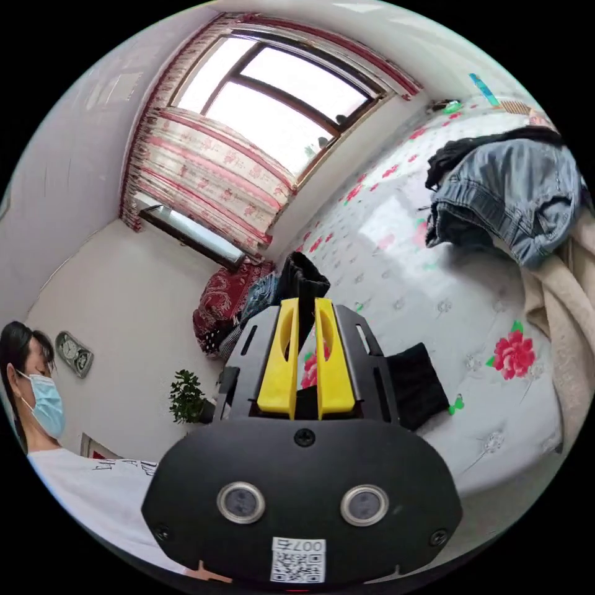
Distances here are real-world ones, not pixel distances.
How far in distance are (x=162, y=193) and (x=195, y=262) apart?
4.667 feet

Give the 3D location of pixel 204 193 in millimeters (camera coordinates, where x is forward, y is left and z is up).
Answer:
(2161, 1505, 1737)

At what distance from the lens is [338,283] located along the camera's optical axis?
39.70 inches

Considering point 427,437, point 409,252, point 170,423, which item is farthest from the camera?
point 170,423

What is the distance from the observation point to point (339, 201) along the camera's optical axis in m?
1.977

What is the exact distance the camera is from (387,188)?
3.546ft

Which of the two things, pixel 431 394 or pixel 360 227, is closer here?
pixel 431 394

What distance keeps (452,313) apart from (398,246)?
444mm

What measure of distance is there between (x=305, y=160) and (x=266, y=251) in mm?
1644

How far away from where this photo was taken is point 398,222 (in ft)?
2.597

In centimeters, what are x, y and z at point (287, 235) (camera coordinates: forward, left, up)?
(272.1, 21.6, 111.9)

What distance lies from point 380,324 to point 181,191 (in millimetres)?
3251

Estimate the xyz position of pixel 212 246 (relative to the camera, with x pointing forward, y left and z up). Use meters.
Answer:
(2.521, 1.423, 0.934)

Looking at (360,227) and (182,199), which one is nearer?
(360,227)

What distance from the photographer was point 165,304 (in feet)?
7.306

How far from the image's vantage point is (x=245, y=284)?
103.81 inches

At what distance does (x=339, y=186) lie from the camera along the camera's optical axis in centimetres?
208.0

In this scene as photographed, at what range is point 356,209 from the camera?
1.375 metres

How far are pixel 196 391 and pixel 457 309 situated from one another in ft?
7.117

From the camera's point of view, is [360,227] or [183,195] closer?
[360,227]

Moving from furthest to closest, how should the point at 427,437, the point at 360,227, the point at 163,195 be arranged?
the point at 163,195 > the point at 360,227 > the point at 427,437

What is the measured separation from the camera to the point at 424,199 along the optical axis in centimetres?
67.9

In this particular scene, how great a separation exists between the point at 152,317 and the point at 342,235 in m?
2.706
